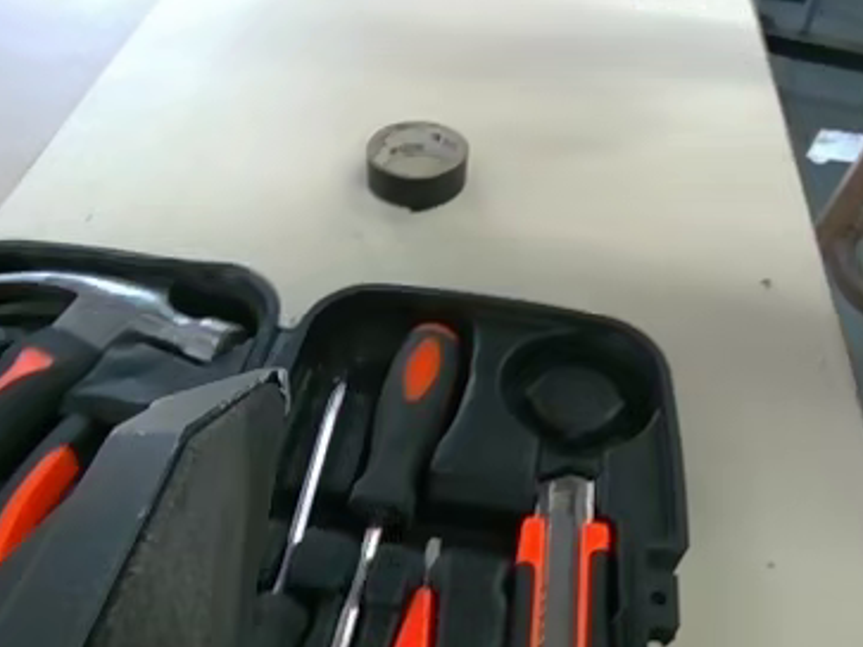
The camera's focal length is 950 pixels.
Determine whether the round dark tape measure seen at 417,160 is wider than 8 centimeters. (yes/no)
no

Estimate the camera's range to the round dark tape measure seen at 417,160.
450 millimeters

